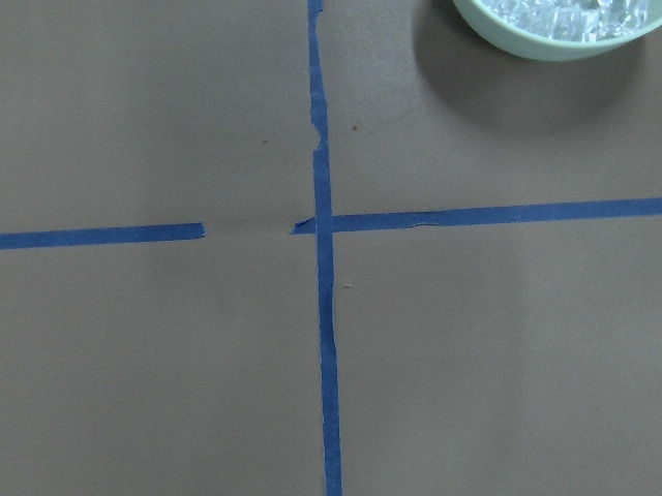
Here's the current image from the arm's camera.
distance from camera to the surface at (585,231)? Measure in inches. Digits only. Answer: 11.0
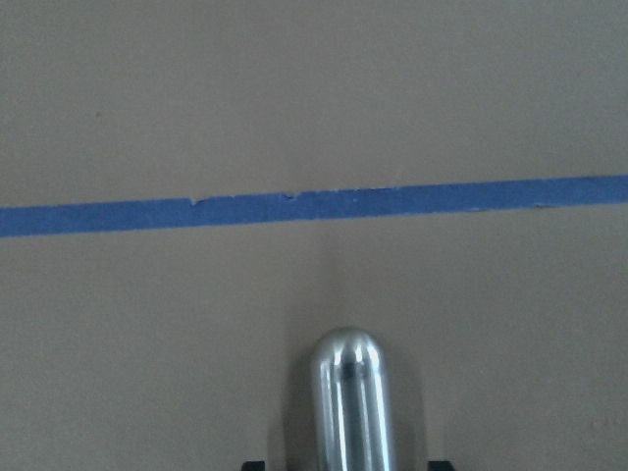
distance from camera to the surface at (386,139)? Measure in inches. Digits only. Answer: 6.1
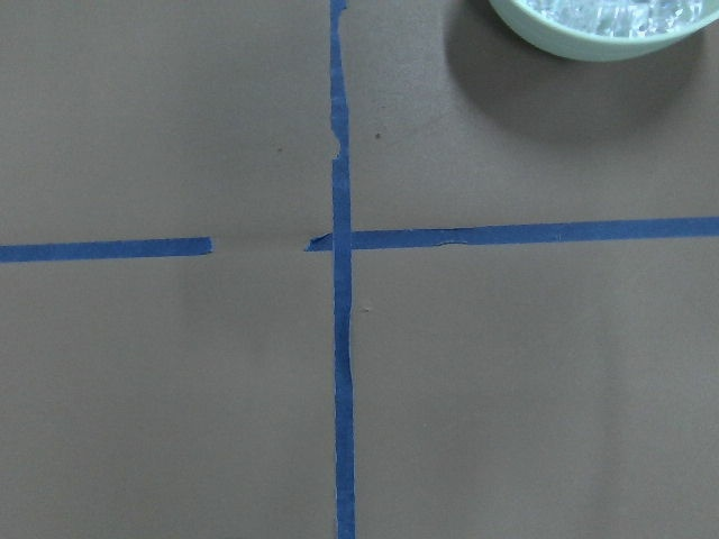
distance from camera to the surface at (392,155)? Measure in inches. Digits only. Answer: 11.2
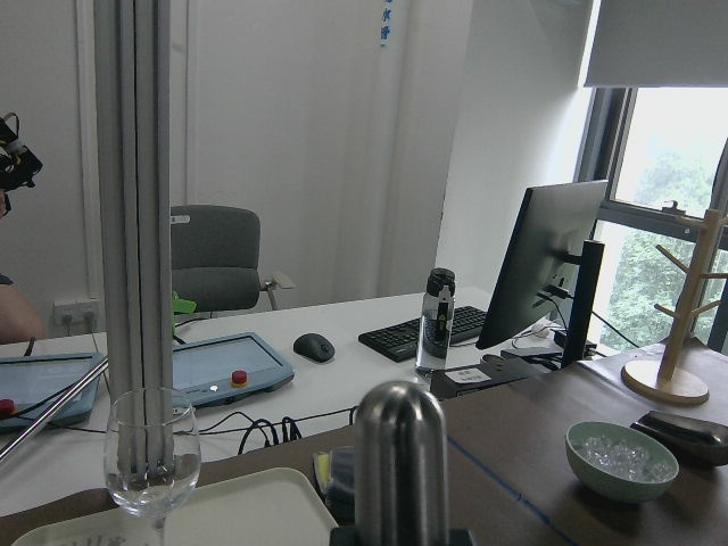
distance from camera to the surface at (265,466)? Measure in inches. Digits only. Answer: 23.9
